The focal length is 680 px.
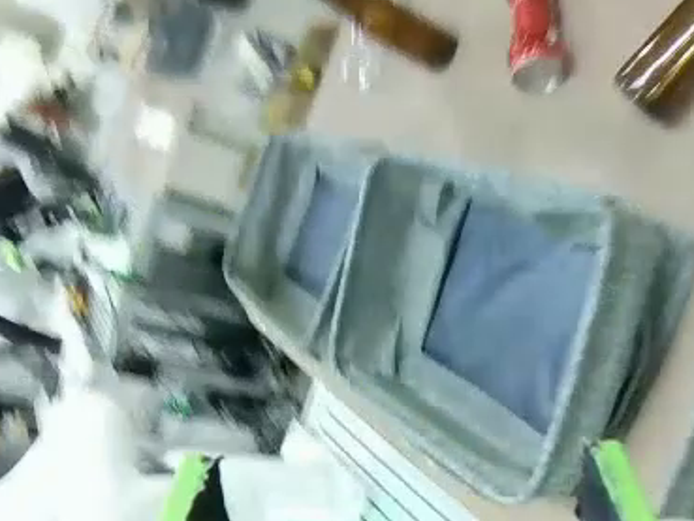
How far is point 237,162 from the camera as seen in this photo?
3.293m

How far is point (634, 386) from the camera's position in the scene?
45.1 centimetres

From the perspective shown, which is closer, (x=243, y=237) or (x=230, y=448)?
(x=243, y=237)

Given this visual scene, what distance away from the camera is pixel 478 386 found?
0.597 metres

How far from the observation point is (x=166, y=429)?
2493 millimetres

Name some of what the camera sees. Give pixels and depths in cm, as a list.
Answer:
- red can (533, 25): 60.4 cm

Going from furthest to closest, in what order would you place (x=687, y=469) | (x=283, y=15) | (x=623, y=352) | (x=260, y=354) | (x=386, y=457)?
(x=283, y=15) > (x=260, y=354) > (x=386, y=457) > (x=623, y=352) > (x=687, y=469)

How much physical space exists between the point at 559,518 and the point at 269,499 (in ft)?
1.748

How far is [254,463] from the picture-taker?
956 mm

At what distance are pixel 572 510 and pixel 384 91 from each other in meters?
0.577

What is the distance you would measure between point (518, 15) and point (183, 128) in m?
1.720

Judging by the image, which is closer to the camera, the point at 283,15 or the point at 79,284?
the point at 79,284

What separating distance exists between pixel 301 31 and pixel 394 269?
3.008 metres

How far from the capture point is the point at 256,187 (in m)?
0.940

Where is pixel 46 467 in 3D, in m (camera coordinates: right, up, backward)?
(-0.387, -0.260, -0.780)

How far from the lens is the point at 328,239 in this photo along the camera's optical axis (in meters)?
0.887

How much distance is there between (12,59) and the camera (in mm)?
4714

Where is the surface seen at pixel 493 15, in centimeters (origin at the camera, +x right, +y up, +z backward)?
(16.1, 27.4, -71.1)
